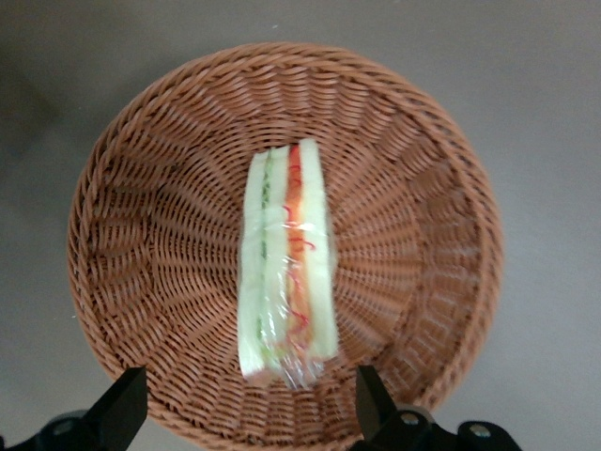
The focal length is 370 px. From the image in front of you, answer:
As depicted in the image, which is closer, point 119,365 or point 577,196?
point 119,365

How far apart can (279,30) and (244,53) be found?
0.068 m

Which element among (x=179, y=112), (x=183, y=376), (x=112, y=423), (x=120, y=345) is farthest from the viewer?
(x=183, y=376)

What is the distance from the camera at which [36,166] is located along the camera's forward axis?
0.971ft

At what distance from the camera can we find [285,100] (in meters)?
0.254

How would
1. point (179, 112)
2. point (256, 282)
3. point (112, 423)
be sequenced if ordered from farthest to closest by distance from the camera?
1. point (179, 112)
2. point (256, 282)
3. point (112, 423)

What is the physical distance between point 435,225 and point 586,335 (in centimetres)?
17.5

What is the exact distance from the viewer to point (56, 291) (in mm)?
312

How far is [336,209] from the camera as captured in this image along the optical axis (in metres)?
0.276

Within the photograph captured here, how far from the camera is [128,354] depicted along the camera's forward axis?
26.8 cm

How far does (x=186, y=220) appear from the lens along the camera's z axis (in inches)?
11.08

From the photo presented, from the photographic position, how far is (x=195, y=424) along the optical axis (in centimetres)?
27.2

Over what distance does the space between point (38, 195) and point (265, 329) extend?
0.240m

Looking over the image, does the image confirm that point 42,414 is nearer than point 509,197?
No

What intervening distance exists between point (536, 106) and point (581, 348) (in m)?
0.207

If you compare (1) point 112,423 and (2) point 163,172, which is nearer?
(1) point 112,423

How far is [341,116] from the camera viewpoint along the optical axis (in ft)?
0.853

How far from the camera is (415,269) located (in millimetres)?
286

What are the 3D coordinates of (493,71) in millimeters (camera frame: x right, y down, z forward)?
(146, -121, 277)

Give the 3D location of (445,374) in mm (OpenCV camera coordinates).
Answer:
(100, 101, 253)

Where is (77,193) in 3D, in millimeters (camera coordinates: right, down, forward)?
(-148, -24, 238)

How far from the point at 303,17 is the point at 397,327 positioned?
0.251 metres

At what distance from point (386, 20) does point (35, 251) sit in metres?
0.341
